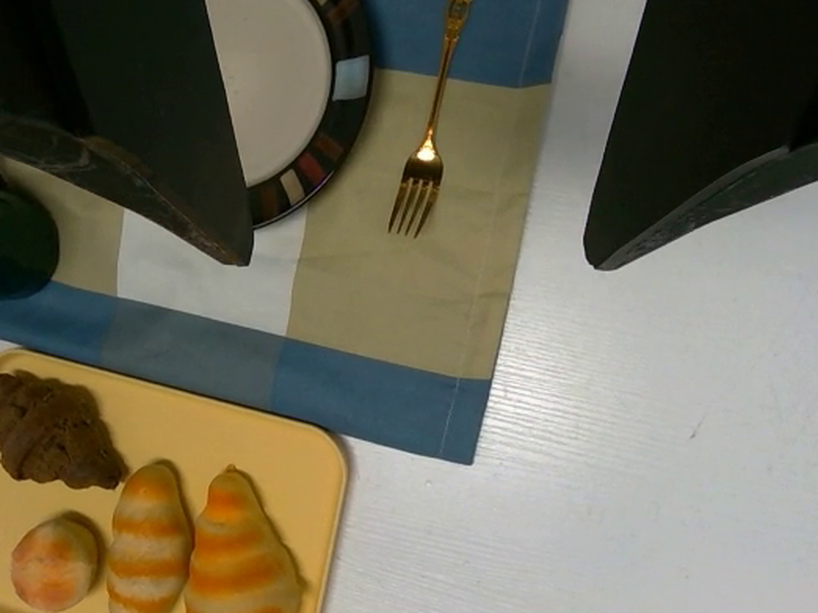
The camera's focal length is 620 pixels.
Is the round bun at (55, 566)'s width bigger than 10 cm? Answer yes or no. No
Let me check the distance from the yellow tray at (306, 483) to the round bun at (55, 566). 19.8 cm
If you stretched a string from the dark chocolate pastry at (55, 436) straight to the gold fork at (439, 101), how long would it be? 36.3 cm
